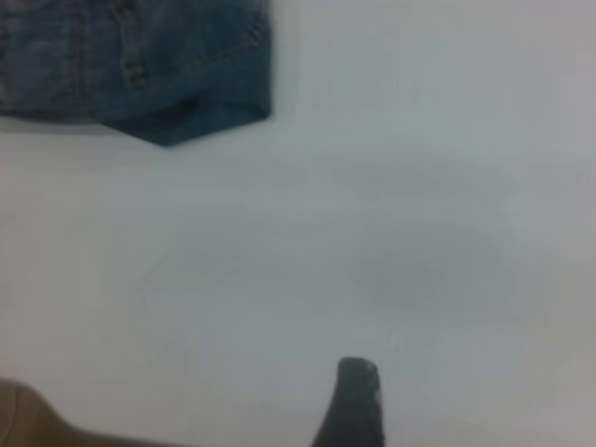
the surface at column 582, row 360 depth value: 42.6 cm
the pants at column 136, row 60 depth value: 52.4 cm
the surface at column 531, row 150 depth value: 50.3 cm
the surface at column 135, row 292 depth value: 48.2 cm
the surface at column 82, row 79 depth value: 52.0 cm
